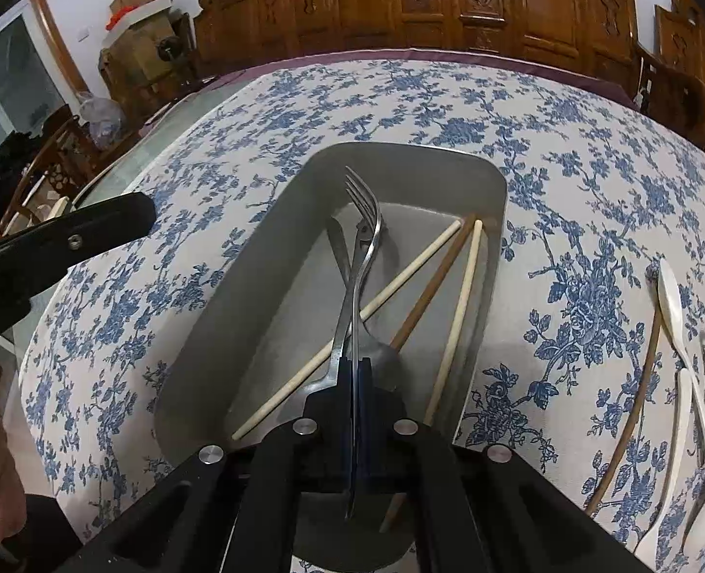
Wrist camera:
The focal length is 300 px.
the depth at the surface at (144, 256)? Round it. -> ~26 cm
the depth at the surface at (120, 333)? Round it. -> ~21 cm
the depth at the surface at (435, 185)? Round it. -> ~19 cm
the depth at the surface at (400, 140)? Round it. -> ~27 cm
